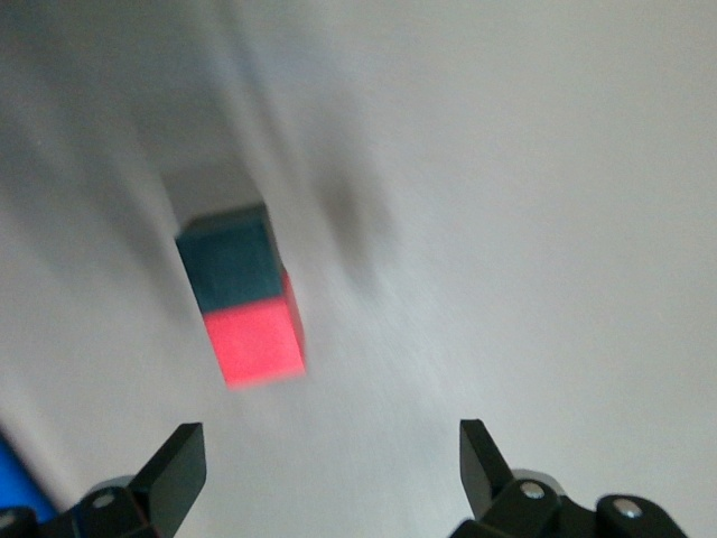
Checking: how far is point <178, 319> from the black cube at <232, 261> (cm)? about 6.4 cm
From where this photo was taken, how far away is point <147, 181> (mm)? about 189 mm
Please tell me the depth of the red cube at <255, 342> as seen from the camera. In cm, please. about 18.1 cm
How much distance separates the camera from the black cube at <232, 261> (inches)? about 6.7 in
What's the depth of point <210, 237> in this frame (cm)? about 16.6 cm
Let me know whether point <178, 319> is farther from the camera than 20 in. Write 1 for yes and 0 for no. 0
